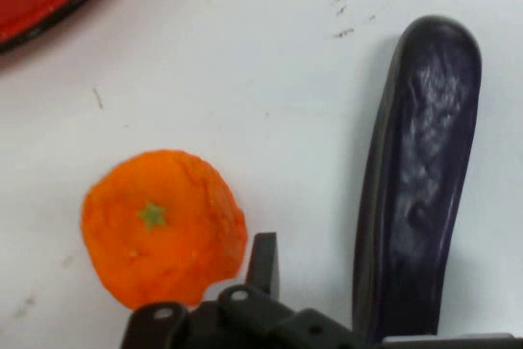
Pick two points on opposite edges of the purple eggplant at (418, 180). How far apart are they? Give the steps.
Real size ≈ 4.1 cm
Opposite edges: (365, 170), (461, 188)
Size in pixels = √((461 − 365)² + (188 − 170)²) = 98 px
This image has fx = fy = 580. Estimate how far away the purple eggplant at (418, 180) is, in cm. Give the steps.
Distance = focal length × real size / size in pixels = 580 × 4.1 / 98 = 24.3 cm
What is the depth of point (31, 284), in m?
0.245
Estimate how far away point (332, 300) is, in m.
0.247
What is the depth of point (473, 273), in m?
0.251
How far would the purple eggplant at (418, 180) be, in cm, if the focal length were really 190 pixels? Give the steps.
Distance = focal length × real size / size in pixels = 190 × 4.1 / 98 = 7.9 cm
